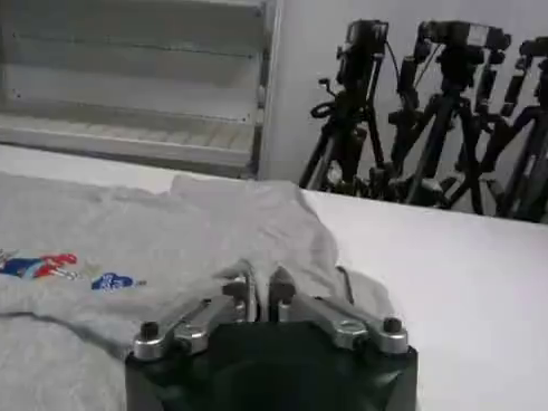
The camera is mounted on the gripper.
[request] Camera-to-T-shirt located at (113,246) range, in inches? Digits only.
[reply] 13.3
[request] What is the distance between the camera and the surface at (286,56), in inches? Digits only.
[reply] 52.8
[request] What depth would a depth sensor at the camera report for the surface at (505,274), in inches? Digits only.
[reply] 15.0
[request] Which lies at a shorter distance from the camera: the surface at (83,65) or the surface at (127,236)?
[reply] surface at (127,236)
